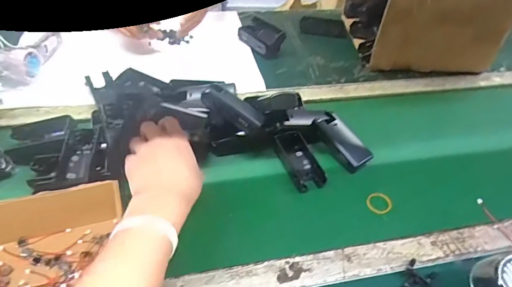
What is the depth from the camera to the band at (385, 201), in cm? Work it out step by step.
Opposite edges: (366, 203), (392, 203)
Actual span parallel to the image plane ~ 4.0 cm
Span in pixels = 392 - 366 = 26 px
Focal length ~ 370 px
Depth = focal length * actual span / span in pixels = 370 * 4.0 / 26 = 56.9 cm
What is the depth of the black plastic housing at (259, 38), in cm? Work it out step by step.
Opposite edges: (239, 27), (278, 52)
Actual span parallel to the image plane ~ 10.2 cm
Span in pixels = sqrt((278 - 239)**2 + (52 - 27)**2) = 46 px
Depth = focal length * actual span / span in pixels = 370 * 10.2 / 46 = 82.0 cm
